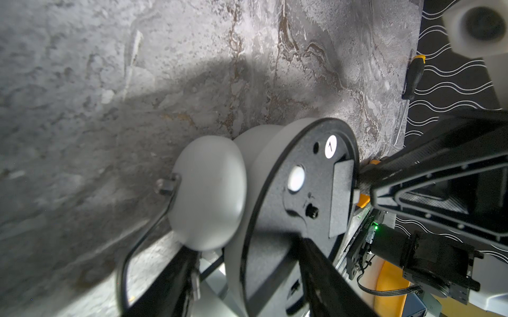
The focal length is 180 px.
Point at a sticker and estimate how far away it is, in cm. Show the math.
Position in the image: (330, 148)
Edges: (328, 158), (333, 135)
Span in the image = √((333 - 328)² + (158 - 135)²) = 24 px
True span ≈ 1.2 cm
Depth = focal length × true span / span in the image = 180 × 1.2 / 24 = 9.0 cm
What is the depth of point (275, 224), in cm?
7.7
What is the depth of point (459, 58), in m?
0.411
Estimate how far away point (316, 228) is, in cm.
10.4
